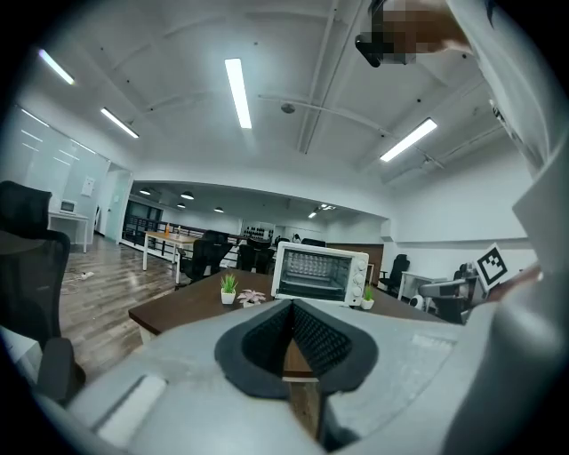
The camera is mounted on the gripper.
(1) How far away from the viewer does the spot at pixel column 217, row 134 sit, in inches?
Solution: The depth is 109.7 inches.
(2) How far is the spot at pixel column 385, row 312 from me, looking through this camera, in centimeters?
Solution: I'd estimate 51.1 centimeters.
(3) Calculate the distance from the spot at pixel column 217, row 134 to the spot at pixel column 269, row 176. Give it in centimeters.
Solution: It's about 184.7 centimeters.
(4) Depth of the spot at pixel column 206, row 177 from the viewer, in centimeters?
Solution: Close to 283.8 centimeters.
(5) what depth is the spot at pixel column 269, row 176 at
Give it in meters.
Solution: About 2.967 meters from the camera.
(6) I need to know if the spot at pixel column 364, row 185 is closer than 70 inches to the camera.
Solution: no
